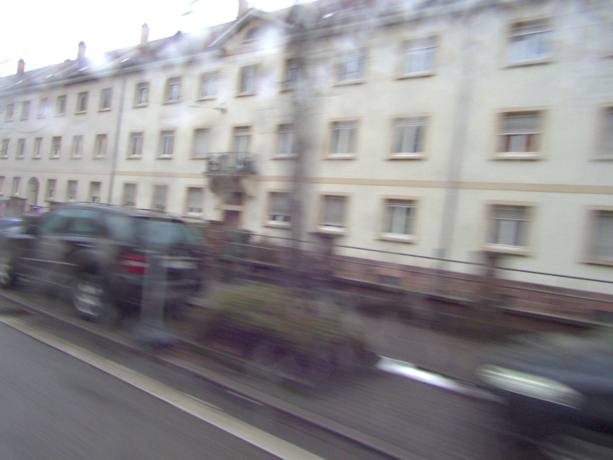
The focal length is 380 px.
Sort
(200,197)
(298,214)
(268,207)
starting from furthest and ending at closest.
(200,197) → (268,207) → (298,214)

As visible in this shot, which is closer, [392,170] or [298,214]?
[298,214]

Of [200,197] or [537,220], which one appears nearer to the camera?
[537,220]

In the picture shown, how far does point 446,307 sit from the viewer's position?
7731 mm

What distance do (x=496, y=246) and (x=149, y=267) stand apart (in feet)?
37.5

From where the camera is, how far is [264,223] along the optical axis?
1742cm

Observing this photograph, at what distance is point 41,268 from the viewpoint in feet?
20.5

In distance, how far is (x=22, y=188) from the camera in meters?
28.7

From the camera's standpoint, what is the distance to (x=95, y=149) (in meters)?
24.4

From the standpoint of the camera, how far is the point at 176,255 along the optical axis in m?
5.88

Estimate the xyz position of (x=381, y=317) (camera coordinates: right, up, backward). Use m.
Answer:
(1.61, -1.82, -8.19)

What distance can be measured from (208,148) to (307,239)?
1592cm

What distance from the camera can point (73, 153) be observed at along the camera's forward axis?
1015 inches

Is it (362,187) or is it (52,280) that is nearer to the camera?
(52,280)

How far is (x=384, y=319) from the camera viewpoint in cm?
804

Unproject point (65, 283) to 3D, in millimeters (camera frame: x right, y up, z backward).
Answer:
(-3981, -850, -6033)

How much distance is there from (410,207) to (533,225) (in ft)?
13.1

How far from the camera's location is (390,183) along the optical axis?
1474cm

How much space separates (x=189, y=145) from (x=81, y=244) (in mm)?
15402

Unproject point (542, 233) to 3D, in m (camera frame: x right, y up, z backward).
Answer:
(7.43, -0.12, -12.29)

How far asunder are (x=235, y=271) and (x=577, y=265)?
33.5ft

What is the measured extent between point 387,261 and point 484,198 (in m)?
3.89

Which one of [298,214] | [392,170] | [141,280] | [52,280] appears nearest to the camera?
[298,214]
